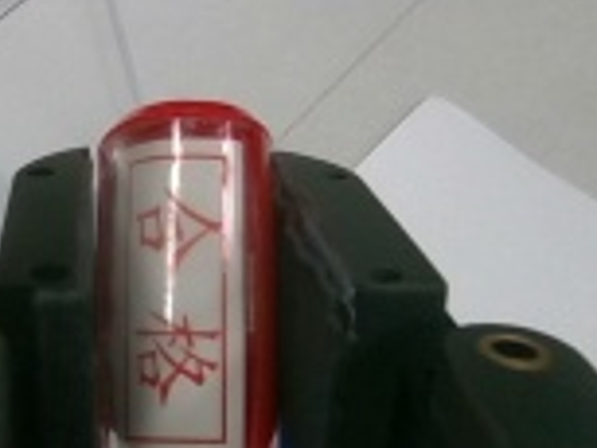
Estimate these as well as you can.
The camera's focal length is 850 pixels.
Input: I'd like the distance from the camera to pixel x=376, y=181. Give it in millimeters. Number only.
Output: 294
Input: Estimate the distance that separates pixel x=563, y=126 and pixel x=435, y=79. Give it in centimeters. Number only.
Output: 4.7
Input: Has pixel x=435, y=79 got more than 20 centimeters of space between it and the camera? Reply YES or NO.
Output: YES.
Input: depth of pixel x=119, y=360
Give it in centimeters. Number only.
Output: 9.9
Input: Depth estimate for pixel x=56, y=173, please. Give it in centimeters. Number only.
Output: 10.6
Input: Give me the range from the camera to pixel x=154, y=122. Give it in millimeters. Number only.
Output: 106
